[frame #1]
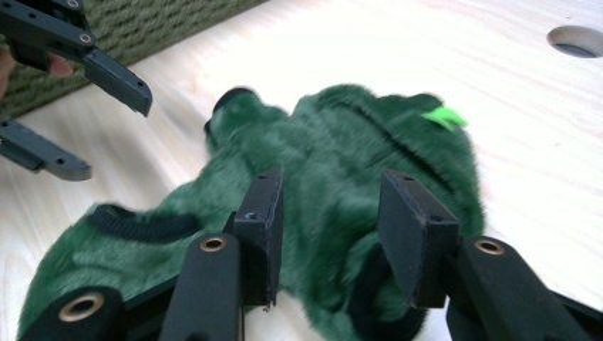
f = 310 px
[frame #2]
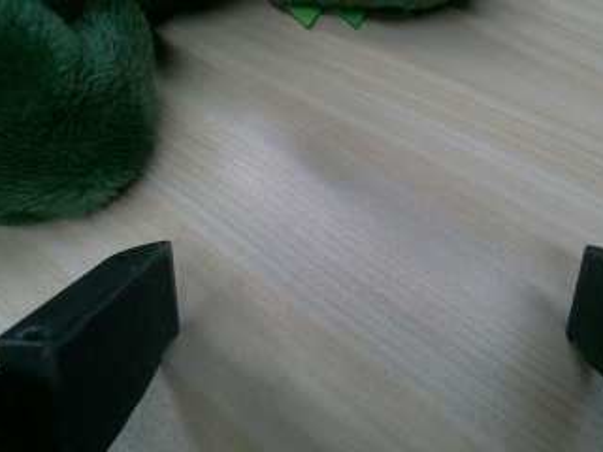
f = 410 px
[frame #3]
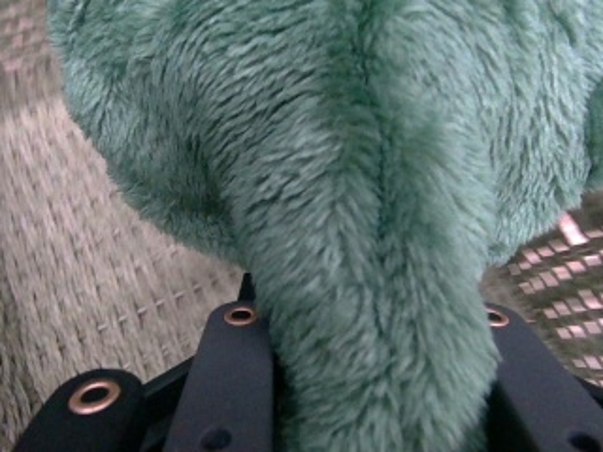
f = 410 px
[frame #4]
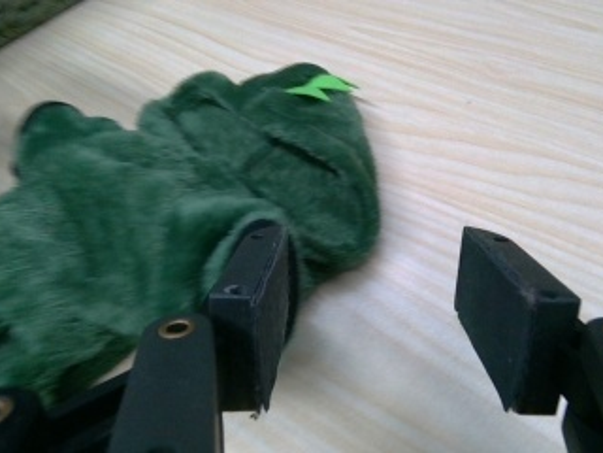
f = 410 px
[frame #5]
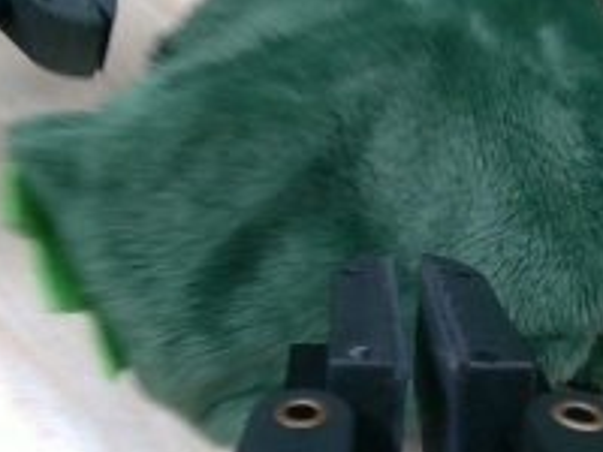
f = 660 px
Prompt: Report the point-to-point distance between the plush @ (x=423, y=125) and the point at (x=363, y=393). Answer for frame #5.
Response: Straight line: 0.077 m.

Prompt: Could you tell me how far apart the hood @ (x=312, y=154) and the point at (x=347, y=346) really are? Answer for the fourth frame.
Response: My estimate is 0.082 m.

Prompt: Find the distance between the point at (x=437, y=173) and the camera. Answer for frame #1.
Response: 0.172 m from the camera.

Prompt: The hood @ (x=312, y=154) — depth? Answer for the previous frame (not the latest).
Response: The camera is 0.177 m from the hood @ (x=312, y=154).

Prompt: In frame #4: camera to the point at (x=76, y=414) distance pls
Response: The depth is 0.063 m.

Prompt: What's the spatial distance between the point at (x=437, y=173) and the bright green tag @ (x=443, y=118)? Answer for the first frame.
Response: approx 0.036 m

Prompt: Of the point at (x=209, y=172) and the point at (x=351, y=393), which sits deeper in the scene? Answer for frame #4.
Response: I'd go with the point at (x=209, y=172).

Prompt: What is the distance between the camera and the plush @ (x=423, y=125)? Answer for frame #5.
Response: It's 0.136 m away.

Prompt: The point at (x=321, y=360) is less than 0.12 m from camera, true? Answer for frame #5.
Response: yes

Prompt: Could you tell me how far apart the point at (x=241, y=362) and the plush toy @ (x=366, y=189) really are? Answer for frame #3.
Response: That's roughly 0.034 m.

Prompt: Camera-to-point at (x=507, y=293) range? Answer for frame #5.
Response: About 0.127 m.

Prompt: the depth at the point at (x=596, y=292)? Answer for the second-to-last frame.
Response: About 0.156 m.

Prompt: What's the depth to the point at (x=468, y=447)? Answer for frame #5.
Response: It's about 0.071 m away.

